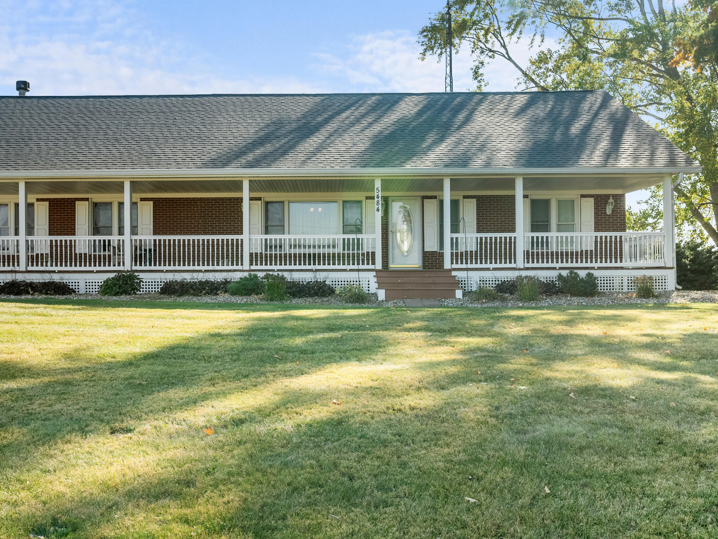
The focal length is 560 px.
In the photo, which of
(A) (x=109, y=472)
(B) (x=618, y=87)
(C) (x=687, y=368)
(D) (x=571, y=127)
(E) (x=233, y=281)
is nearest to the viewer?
(A) (x=109, y=472)

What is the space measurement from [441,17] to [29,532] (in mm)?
29015

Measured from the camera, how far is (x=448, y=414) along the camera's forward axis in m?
4.41

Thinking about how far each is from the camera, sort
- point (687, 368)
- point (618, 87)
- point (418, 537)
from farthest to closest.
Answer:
1. point (618, 87)
2. point (687, 368)
3. point (418, 537)

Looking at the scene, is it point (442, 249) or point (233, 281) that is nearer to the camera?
point (233, 281)

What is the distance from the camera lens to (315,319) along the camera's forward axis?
9.72 m

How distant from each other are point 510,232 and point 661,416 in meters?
15.4

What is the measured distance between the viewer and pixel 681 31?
21588mm

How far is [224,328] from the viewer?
8.72 meters

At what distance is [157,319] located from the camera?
31.8 feet

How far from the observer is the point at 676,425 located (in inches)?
168

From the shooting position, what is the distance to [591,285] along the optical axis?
1530 centimetres

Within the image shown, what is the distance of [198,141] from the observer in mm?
17417

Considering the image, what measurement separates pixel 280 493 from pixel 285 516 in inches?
9.8

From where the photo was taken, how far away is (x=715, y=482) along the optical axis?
3333mm

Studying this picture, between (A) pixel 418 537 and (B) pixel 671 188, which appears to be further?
(B) pixel 671 188

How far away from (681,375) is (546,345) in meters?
1.79

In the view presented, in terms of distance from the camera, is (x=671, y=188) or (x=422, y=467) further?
(x=671, y=188)

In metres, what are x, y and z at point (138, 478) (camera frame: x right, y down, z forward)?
(-1.28, 1.21, 3.19)

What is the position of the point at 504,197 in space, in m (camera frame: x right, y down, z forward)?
(4.87, -2.44, 19.48)

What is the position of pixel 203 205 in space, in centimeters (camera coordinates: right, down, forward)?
(-530, -216, 1890)

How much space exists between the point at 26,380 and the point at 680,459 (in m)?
5.47

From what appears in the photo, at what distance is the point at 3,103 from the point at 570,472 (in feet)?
73.6
